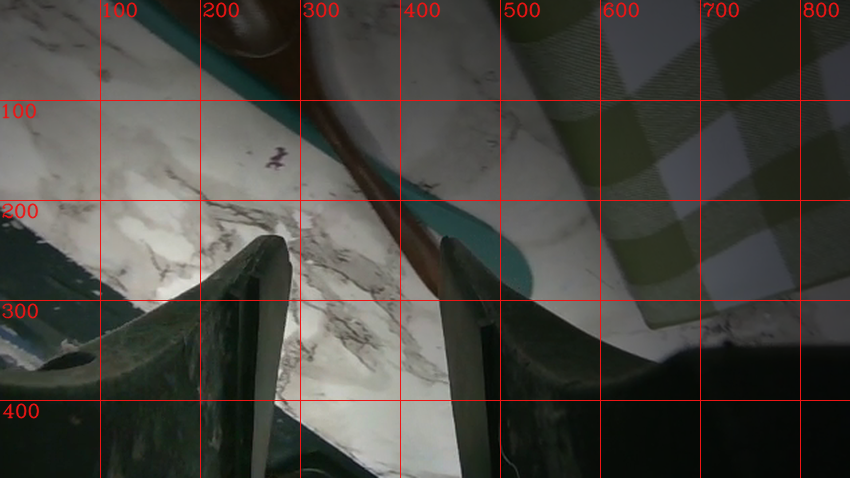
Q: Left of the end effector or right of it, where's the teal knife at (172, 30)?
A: left
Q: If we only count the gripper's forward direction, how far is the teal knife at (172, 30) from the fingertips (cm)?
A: 3.9
